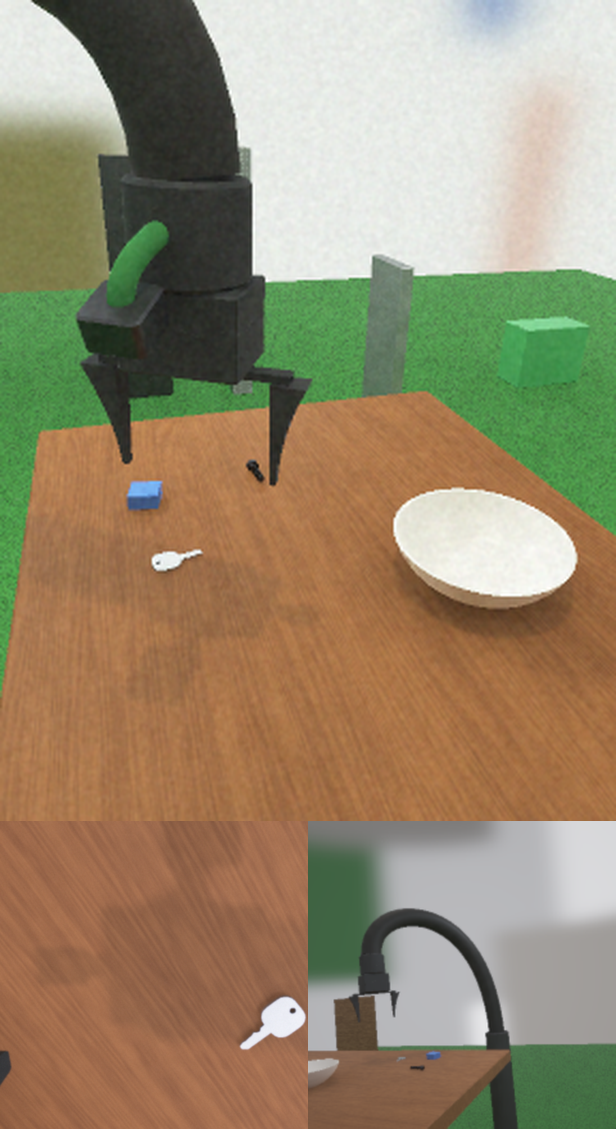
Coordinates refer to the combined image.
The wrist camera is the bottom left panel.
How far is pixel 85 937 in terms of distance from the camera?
0.815 feet

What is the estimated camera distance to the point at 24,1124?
294mm

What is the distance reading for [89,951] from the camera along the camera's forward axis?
0.822ft

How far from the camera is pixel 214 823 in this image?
22.1 cm

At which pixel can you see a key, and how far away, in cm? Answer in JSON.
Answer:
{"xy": [277, 1020], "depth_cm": 24.7}

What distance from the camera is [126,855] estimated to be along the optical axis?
0.759ft
